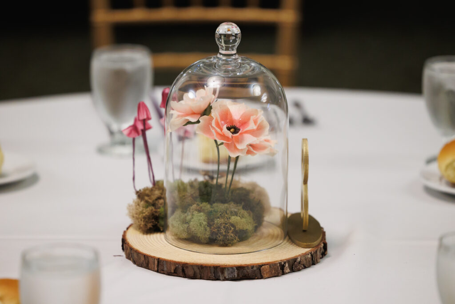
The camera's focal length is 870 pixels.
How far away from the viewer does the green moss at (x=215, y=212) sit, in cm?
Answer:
98.6 cm
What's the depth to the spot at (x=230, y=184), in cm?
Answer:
100.6 cm
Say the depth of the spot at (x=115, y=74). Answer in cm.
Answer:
133.7 cm
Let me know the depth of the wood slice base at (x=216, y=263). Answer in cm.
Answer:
94.8 cm
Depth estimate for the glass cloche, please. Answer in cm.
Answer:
101.1 cm
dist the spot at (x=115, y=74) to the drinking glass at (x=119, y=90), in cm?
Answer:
2.5 cm
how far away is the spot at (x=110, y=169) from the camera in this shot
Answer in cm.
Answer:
131.3 cm
